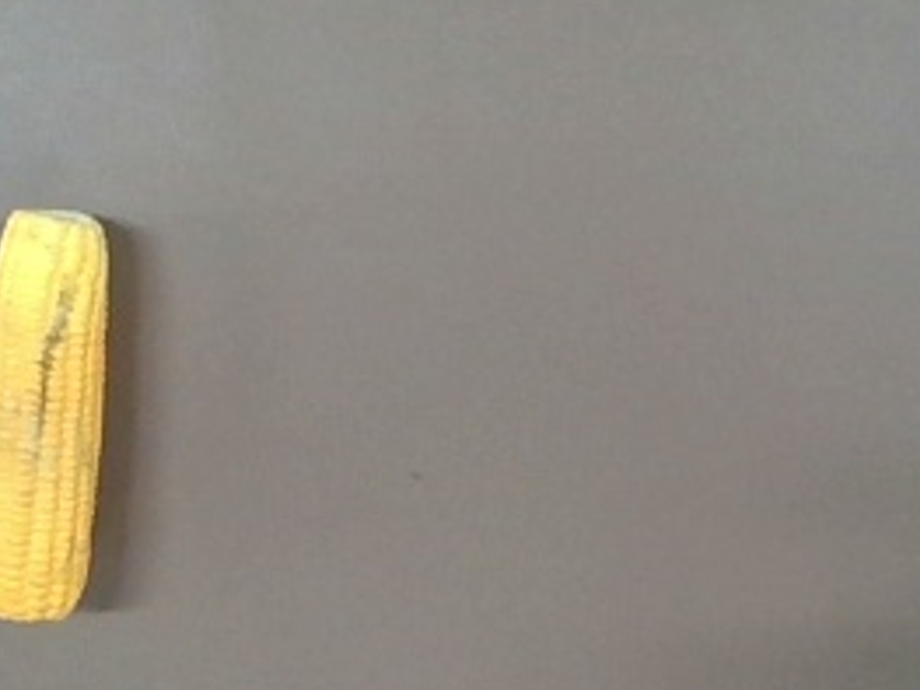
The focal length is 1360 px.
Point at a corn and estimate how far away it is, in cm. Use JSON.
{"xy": [40, 345], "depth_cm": 48.7}
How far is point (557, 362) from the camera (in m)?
0.528
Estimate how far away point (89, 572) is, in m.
0.548
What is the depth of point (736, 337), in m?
0.524
